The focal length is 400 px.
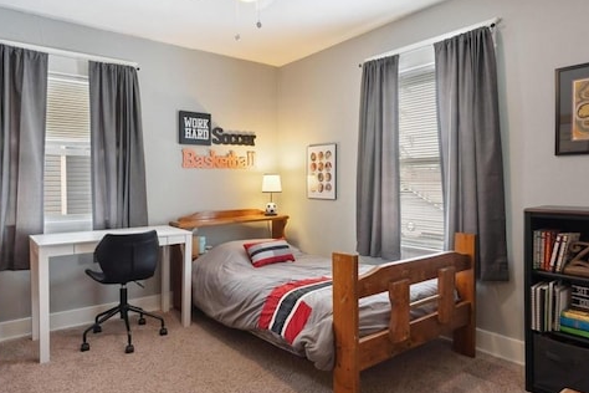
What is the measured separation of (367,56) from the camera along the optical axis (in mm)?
3625

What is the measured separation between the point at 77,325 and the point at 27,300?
445mm

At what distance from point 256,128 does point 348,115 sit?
1178 mm

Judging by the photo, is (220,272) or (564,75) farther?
(220,272)

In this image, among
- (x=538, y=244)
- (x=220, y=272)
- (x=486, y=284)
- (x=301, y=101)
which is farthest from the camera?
(x=301, y=101)

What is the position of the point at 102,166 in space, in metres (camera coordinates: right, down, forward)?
(-1.67, -0.27, 3.54)

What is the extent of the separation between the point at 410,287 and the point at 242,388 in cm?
120

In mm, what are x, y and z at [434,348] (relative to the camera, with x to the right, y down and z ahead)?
(1017, 1100, 2962)

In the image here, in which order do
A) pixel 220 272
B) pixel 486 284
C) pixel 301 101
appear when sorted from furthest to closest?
pixel 301 101
pixel 220 272
pixel 486 284

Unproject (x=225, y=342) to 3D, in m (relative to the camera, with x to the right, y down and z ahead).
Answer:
(-0.53, 1.12, 3.16)

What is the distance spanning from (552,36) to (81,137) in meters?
3.67

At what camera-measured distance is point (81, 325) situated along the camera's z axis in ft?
11.7

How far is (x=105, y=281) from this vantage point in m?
3.07

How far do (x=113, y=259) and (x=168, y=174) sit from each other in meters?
1.19

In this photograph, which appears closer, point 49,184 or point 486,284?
point 486,284

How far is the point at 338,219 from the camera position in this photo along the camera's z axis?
4.02 m

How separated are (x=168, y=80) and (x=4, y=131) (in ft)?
4.74

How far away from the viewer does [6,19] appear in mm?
3167

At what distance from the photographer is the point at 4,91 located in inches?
122

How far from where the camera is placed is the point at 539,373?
2.31 meters

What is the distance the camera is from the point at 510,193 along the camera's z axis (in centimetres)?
268

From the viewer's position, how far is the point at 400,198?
340 cm

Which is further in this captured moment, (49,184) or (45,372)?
(49,184)
